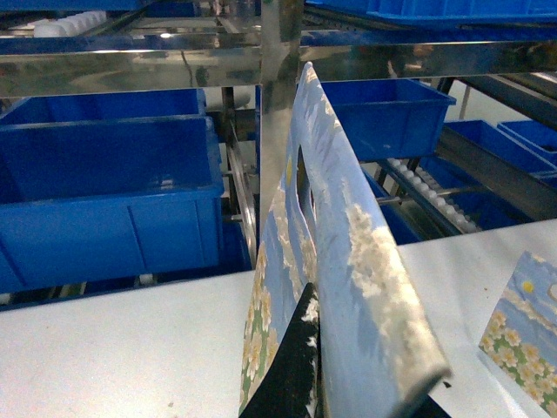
Estimate the depth separation of the spot at pixel (468, 165) relative to the spot at pixel (128, 231). Report lengths in centimeters.
Answer: ~43.2 cm
Checking: how far is the spot at pixel (265, 137) from my camera right now in centimeters?
Answer: ~37.4 cm
Of the spot at pixel (89, 30) and the spot at pixel (125, 221), which sits deeper in the scene?
Answer: the spot at pixel (125, 221)
the depth at the spot at pixel (11, 373) in centimeters?
Answer: ~43.6 cm
